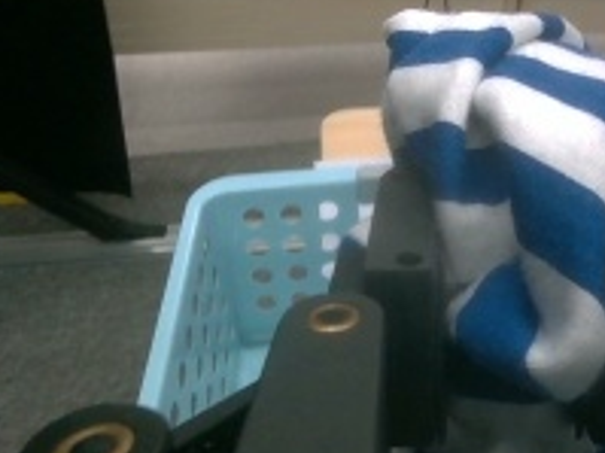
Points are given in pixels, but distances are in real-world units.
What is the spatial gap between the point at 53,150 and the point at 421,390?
127.3 cm

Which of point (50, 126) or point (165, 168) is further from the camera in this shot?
point (165, 168)

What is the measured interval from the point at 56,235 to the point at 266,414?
1.400 meters

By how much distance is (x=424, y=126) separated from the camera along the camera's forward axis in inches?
3.52

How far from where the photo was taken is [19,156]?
127.6 cm

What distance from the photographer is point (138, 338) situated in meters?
1.198

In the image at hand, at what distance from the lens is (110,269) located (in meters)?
1.332

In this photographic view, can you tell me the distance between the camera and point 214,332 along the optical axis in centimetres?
26.4

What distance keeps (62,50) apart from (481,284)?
1.157 meters

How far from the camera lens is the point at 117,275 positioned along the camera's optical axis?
1316 mm

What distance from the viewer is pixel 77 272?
1338mm

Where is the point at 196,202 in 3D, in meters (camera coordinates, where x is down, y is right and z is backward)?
(-0.010, -0.039, -0.266)

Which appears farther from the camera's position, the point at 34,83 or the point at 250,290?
the point at 34,83

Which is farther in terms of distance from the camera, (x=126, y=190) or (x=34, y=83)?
(x=126, y=190)

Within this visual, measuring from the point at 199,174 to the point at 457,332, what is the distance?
149.1cm

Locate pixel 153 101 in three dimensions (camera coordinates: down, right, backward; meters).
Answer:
(-0.310, -0.356, -1.699)

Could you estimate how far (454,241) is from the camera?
86 millimetres
